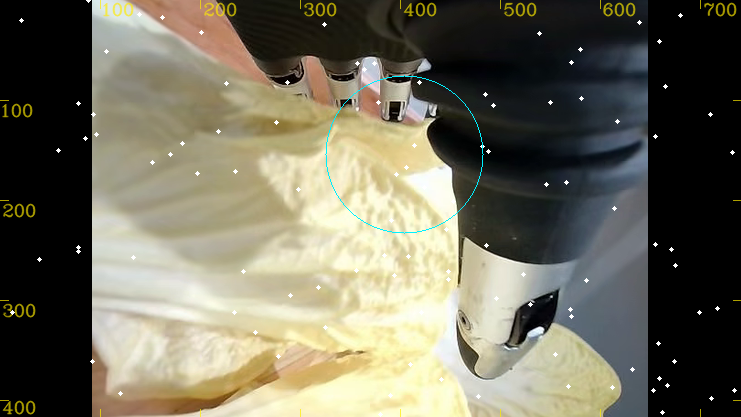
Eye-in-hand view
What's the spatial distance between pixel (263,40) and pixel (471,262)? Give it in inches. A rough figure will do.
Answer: 3 inches
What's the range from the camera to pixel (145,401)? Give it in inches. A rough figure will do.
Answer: 5 inches
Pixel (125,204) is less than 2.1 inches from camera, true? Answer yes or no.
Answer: no
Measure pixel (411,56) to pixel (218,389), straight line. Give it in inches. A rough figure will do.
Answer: 6 inches
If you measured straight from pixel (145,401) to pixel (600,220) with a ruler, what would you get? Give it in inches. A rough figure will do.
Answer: 7 inches
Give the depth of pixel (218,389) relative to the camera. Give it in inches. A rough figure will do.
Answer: 5 inches
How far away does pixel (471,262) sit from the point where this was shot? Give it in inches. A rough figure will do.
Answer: 3 inches
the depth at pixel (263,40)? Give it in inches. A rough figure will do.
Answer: 3 inches
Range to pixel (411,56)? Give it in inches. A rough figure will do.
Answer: 3 inches
